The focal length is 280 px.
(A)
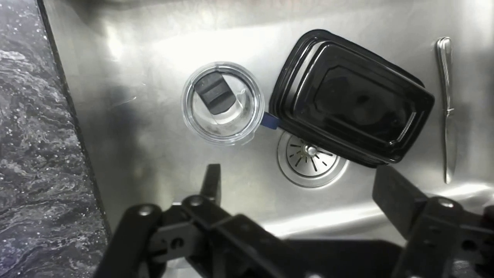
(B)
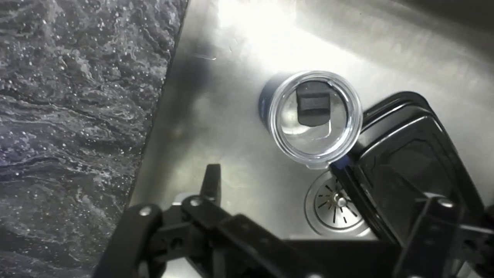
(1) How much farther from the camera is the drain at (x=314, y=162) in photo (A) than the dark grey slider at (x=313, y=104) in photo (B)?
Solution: 178 millimetres
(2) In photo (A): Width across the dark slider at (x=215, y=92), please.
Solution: 33 millimetres
